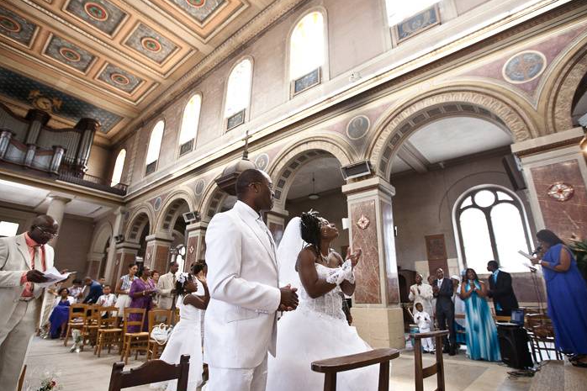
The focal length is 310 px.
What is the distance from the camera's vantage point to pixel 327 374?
1319 mm

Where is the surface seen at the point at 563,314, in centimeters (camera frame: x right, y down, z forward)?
(293, 128, 337)

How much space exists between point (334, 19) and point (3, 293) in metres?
8.74

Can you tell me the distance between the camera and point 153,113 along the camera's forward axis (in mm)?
14690

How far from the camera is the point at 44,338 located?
25.5ft

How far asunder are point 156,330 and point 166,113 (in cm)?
1161

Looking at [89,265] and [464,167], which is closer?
[464,167]

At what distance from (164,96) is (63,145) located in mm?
5120

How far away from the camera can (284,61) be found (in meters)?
9.25

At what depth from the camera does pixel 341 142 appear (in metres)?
7.07

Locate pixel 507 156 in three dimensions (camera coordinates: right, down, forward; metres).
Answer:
(5.18, -0.94, 7.51)

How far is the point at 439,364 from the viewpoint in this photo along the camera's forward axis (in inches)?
82.5

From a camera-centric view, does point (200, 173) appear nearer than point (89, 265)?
Yes

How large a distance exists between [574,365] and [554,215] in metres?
1.92

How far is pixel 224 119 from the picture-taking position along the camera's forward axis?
10.6 metres

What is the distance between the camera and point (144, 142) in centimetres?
1482

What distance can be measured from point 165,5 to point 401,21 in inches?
307

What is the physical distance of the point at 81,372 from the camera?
4379 mm

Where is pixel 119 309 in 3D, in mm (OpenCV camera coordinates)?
(-3654, 2408, 6609)

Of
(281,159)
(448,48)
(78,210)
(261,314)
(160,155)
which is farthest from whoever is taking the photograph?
(78,210)

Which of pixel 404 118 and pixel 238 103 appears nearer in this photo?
pixel 404 118

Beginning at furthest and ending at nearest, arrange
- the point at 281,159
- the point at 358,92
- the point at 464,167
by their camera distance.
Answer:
the point at 464,167
the point at 281,159
the point at 358,92

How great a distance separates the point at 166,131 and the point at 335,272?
13.2m
